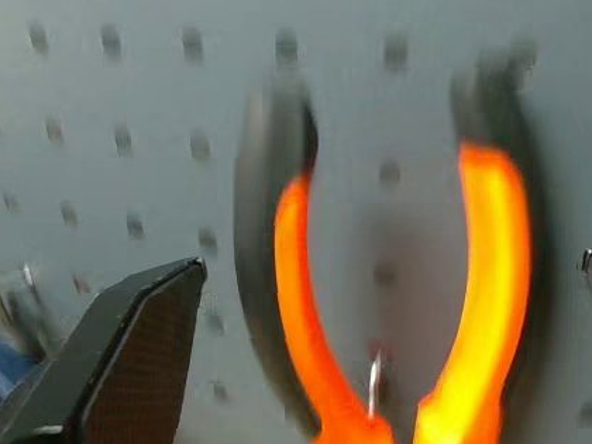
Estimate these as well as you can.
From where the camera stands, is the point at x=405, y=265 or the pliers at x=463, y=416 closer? The pliers at x=463, y=416 is the nearer one.
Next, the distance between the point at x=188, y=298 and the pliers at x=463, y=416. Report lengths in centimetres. The distance is about 5.9 centimetres.
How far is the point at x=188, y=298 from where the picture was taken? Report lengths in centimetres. Close to 9.6 centimetres.
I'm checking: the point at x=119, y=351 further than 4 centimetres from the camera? Yes.
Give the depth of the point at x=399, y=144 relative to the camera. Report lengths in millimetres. Around 120 millimetres.
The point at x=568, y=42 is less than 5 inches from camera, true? Yes.
